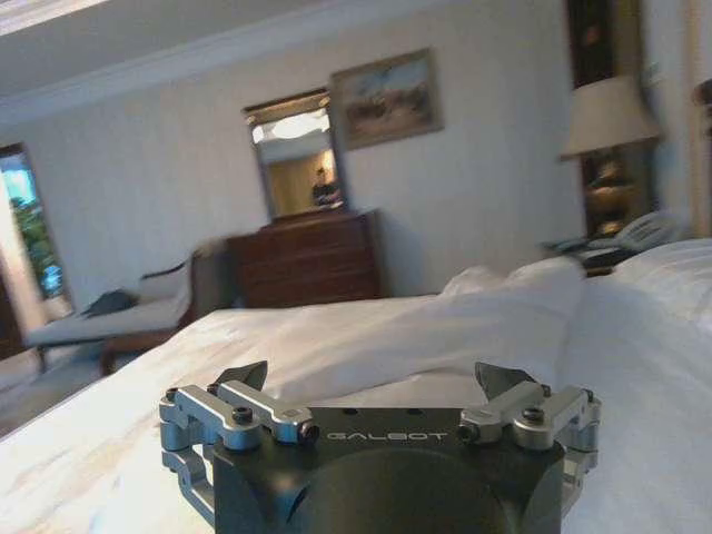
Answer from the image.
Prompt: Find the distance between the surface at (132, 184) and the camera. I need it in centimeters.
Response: Approx. 391.0 centimeters.

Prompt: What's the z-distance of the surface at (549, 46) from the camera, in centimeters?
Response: Approx. 302.7 centimeters.

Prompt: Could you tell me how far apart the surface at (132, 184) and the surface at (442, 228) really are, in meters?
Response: Approx. 2.764 meters.

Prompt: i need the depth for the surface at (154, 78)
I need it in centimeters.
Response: Approx. 365.5 centimeters.

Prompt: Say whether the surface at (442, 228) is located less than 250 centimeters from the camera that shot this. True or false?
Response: False.

